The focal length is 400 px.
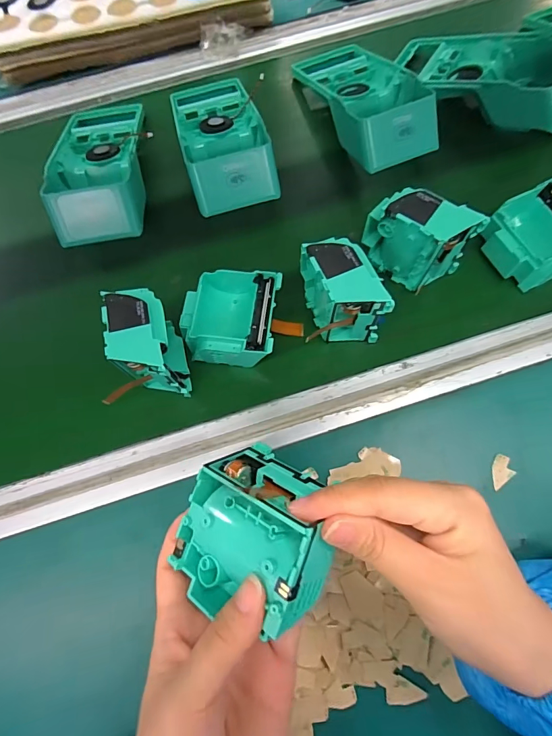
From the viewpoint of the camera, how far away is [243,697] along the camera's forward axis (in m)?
0.187

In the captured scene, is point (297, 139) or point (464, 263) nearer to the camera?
point (464, 263)

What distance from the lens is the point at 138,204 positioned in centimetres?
36.8

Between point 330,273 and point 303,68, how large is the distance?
1.008ft

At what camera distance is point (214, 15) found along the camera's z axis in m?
0.453

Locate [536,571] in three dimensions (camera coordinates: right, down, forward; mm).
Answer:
(141, 110, 216)

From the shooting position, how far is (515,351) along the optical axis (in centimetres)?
33.3

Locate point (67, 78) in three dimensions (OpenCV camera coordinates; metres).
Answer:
(-0.248, -0.345, 0.474)

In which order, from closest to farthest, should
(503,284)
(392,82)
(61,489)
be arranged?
(61,489), (503,284), (392,82)

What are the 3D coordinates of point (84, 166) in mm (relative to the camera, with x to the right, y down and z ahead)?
(-194, -204, 402)

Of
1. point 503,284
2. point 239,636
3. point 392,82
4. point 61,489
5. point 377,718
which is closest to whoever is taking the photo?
point 239,636

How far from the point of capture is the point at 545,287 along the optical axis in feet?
1.163

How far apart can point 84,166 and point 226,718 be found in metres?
0.459

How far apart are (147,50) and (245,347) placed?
0.411 m

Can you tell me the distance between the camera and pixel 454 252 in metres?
0.330

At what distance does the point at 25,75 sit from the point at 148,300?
38.4 cm

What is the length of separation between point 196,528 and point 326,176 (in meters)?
0.369

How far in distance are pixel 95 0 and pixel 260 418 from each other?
514 mm

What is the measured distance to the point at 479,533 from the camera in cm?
17.4

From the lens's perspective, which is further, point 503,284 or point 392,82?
point 392,82

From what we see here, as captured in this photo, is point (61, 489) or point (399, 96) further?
point (399, 96)

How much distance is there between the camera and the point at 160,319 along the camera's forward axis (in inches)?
11.38

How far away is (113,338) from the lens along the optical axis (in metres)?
0.279
